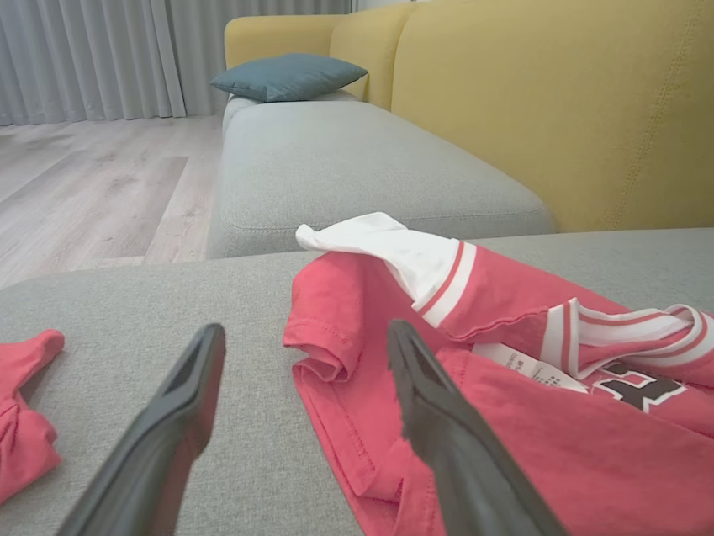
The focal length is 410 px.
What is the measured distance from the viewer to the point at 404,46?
4.788 ft

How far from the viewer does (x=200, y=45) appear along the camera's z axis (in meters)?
3.238

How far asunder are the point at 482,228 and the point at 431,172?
14.9 centimetres

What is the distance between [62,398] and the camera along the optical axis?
236mm

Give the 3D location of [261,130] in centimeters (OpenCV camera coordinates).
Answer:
(-24.2, -34.8, 104.6)

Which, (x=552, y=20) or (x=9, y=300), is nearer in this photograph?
(x=9, y=300)

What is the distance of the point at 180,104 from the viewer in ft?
10.977

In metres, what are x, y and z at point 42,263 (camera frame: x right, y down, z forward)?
(-0.946, -0.018, 1.122)

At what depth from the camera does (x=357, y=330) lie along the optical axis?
0.820 feet

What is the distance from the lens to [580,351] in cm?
24.9

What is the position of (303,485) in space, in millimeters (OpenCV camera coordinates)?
(-27, 110, 198)

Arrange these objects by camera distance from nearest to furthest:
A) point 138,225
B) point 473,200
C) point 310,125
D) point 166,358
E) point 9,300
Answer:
point 166,358 → point 9,300 → point 473,200 → point 310,125 → point 138,225

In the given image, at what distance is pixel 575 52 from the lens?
2.364 feet

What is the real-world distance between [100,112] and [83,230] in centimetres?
250.7

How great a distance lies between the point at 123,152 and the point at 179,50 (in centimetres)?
140.2

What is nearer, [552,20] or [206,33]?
[552,20]

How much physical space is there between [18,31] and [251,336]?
4011 mm

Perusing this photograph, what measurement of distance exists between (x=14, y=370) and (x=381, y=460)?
23.8 cm

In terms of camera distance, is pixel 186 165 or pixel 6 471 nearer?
pixel 6 471

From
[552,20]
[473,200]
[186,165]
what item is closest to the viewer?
[473,200]

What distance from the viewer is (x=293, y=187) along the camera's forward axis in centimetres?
67.7

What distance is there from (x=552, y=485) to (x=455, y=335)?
82 millimetres

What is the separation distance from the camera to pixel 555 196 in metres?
0.768
